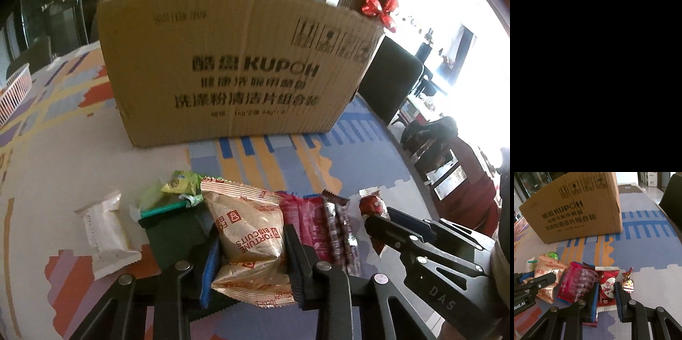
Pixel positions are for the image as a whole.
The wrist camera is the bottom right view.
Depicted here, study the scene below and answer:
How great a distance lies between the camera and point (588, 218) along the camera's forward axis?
17.3 cm

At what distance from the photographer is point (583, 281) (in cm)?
13.8

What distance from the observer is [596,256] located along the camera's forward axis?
7.28 inches

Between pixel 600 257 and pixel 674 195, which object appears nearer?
pixel 600 257

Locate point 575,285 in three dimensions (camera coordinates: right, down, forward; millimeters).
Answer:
(-38, 47, 144)

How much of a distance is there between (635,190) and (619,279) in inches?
17.60

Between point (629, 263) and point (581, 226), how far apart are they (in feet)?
0.409

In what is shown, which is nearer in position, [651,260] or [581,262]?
[651,260]

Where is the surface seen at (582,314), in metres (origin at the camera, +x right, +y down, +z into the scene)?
(-0.013, 0.046, 0.064)

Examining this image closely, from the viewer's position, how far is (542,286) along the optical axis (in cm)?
11.5

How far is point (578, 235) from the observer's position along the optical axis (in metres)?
0.219

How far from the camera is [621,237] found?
19.6 centimetres

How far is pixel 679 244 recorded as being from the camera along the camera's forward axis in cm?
14.4

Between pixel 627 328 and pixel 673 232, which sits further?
pixel 673 232

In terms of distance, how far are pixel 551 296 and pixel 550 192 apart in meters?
0.182

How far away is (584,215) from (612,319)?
0.186 m

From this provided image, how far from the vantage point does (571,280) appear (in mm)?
150
